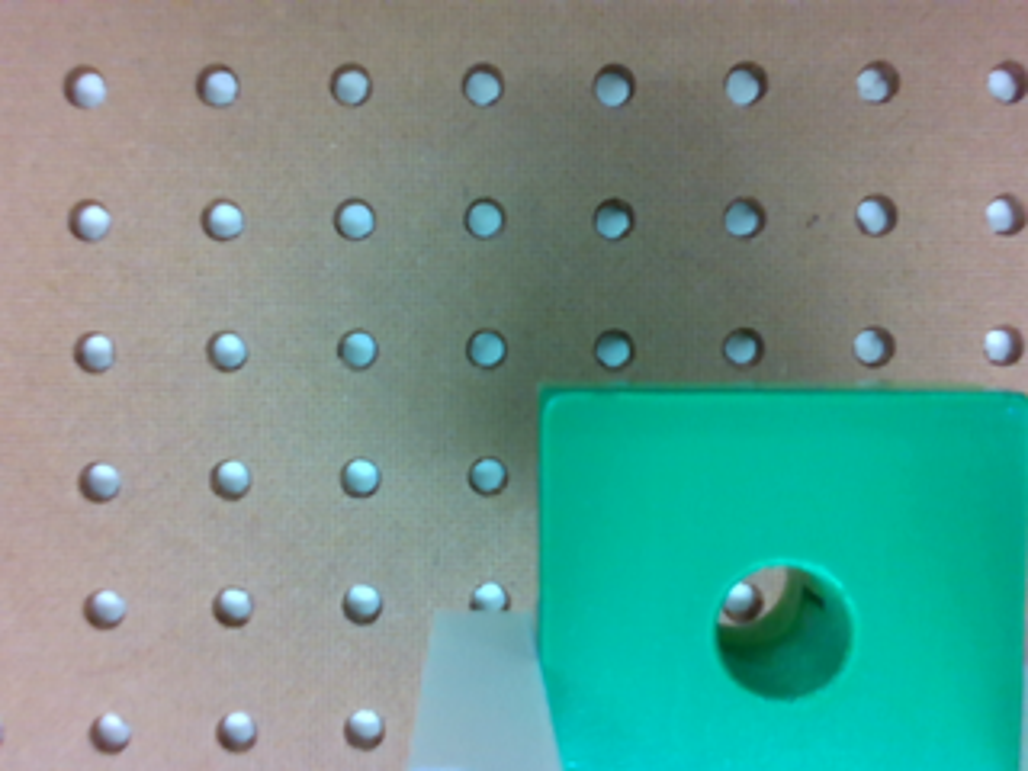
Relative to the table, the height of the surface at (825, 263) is 0.0 centimeters.
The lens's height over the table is 19.3 centimeters.
